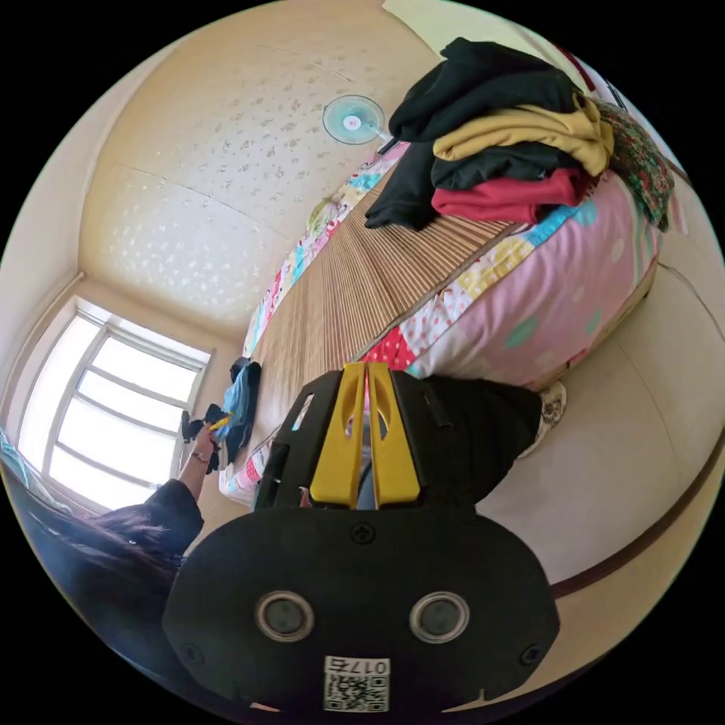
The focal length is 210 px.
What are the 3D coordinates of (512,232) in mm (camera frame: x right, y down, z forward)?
(205, -195, 213)

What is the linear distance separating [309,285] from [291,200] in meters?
1.102

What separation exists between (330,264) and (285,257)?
1.210 meters

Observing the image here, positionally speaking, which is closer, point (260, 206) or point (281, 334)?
point (281, 334)

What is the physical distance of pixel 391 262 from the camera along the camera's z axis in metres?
0.419

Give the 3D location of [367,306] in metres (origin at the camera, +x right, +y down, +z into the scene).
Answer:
(0.006, -0.136, 0.424)

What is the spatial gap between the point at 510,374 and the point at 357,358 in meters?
0.294

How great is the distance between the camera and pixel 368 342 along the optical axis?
37.6cm

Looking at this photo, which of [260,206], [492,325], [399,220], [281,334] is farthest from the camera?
[260,206]

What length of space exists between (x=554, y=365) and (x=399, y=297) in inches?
14.30

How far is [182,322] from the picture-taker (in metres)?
1.809

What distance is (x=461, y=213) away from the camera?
0.277m

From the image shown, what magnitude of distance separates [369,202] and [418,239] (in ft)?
1.691

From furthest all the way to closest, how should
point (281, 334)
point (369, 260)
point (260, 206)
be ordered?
1. point (260, 206)
2. point (281, 334)
3. point (369, 260)

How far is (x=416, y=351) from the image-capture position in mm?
313

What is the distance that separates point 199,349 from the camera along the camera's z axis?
6.070 feet

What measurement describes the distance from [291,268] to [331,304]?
986mm

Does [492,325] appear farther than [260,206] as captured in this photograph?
No

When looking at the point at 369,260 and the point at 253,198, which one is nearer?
the point at 369,260

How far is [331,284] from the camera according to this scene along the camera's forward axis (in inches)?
25.71

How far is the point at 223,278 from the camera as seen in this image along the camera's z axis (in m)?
1.632

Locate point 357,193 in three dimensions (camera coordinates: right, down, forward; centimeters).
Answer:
(-3.5, -92.4, 86.5)

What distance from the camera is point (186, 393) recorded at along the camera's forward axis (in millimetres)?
1743
